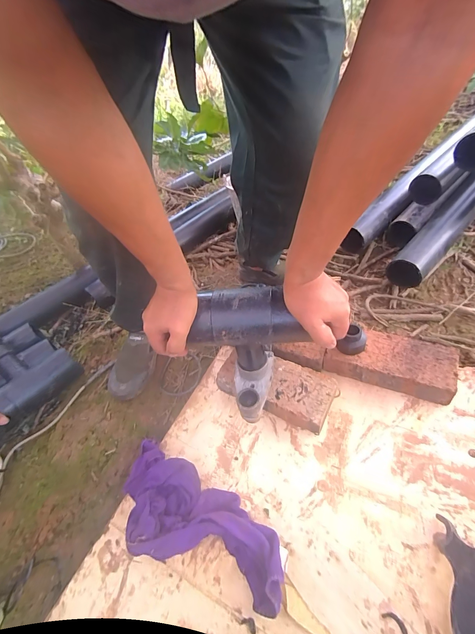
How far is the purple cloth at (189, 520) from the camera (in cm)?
45.2
